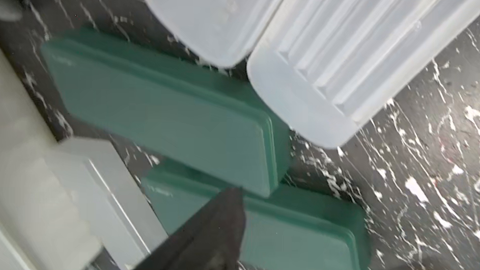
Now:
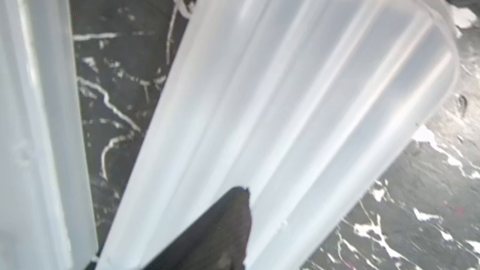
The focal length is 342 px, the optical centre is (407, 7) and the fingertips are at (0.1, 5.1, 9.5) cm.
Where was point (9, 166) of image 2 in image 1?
out of view
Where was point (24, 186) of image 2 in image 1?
out of view
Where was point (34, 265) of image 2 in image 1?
[236, 31]
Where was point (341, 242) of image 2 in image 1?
[446, 117]
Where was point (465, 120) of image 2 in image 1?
out of view
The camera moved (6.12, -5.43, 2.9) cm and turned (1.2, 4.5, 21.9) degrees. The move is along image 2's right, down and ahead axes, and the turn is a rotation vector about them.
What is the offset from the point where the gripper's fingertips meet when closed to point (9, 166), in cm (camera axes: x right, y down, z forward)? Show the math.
Same point in image 1: out of view, so can't triangulate
Estimated depth ≈ 12.9 cm
Right of the camera ≈ -15.0 cm
Down from the camera ≈ 5.6 cm
Offset = (right, down, depth) − fingertips = (-15.0, 5.6, 12.9) − (0.1, 5.1, 9.5) = (-15.1, 0.5, 3.4) cm
Would closing now pinch that exact spot? no
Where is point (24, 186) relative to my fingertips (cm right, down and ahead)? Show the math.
Same point in image 1: out of view, so can't triangulate
Estimated depth ≈ 13.5 cm
Right of the camera ≈ -15.2 cm
Down from the camera ≈ 6.6 cm
Offset = (right, down, depth) − fingertips = (-15.2, 6.6, 13.5) − (0.1, 5.1, 9.5) = (-15.3, 1.5, 4.0) cm
Would closing now pinch that exact spot? no
